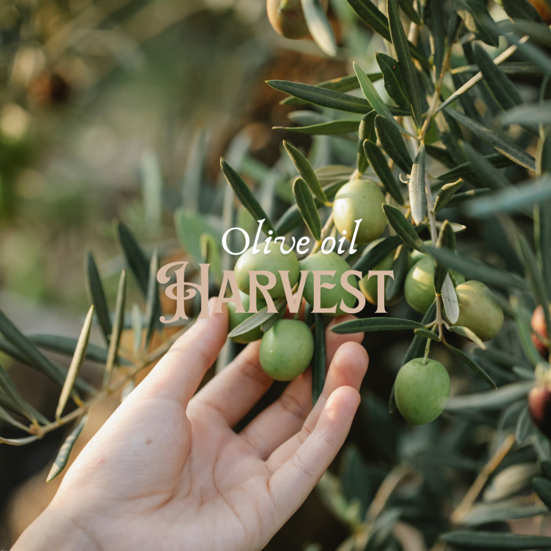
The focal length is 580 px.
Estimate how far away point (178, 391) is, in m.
0.273
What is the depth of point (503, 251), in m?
0.327
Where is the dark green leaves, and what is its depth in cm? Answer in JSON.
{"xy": [323, 96], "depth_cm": 21.8}
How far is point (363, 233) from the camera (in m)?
0.222
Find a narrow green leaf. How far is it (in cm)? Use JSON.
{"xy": [115, 327], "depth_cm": 26.1}
